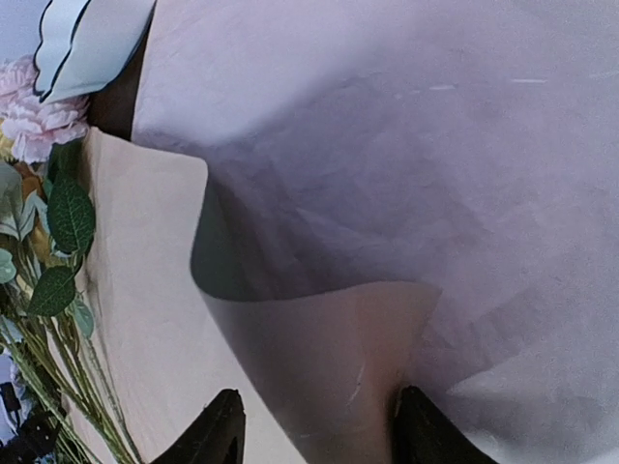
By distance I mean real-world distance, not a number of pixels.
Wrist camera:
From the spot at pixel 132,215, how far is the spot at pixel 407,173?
138 mm.

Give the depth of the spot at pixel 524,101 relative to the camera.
64 mm.

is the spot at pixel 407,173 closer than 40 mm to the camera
No.

